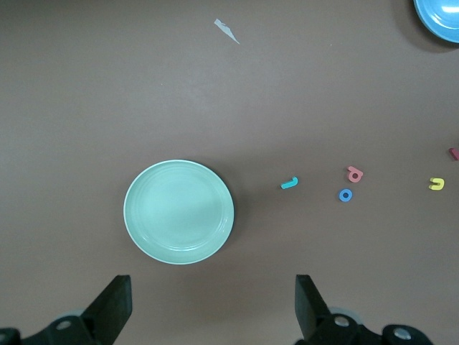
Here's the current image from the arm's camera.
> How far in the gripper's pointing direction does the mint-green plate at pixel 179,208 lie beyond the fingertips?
354 mm in the pointing direction.
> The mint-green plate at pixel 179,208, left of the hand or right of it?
Left, I think.
